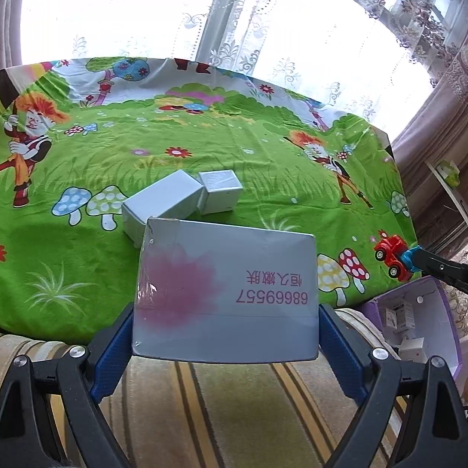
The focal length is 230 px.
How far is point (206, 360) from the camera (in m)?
0.087
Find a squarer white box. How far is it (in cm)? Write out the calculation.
Location: (222, 293)
Opposite edges: (223, 363), (234, 225)
Span in the image = sqrt((234 - 223)^2 + (363 - 225)^2) = 138 px
True span: about 6.2 cm
Depth = focal length * true span / span in the image = 230 * 6.2 / 138 = 10.3 cm
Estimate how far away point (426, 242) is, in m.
1.233
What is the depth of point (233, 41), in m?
0.487
